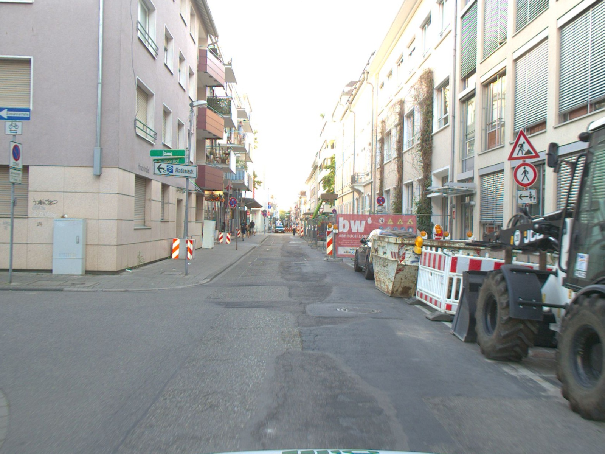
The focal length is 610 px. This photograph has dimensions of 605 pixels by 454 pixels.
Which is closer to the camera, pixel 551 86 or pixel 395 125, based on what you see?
pixel 551 86

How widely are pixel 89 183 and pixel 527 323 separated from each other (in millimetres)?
12929

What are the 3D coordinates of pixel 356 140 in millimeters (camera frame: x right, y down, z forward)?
(5302, -8080, 59774)

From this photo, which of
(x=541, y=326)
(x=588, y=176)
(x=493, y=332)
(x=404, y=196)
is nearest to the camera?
(x=588, y=176)

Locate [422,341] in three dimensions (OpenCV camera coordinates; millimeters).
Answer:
(1571, 1430, 8039)

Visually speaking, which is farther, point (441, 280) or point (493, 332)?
point (441, 280)

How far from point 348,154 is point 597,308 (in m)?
64.5

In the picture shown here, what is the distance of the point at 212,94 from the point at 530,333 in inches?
1324

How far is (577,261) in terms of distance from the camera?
601cm

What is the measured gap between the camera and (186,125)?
2736 cm

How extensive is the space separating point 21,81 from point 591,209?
50.7ft

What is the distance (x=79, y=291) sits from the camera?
45.8 feet

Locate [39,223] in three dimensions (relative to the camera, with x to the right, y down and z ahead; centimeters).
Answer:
(-710, -10, 1642)

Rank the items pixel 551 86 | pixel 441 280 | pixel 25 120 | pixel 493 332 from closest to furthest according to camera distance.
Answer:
pixel 493 332 < pixel 441 280 < pixel 25 120 < pixel 551 86

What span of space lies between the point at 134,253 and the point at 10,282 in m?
4.17

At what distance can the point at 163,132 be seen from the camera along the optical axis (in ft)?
72.9

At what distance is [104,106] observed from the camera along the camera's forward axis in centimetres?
1647

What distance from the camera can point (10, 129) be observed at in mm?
14380

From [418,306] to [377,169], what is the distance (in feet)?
120

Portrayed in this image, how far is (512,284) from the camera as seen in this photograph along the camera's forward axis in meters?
6.88

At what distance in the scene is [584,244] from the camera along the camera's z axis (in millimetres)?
5896

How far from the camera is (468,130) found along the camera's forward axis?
24.7 meters

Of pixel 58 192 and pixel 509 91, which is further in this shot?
pixel 509 91
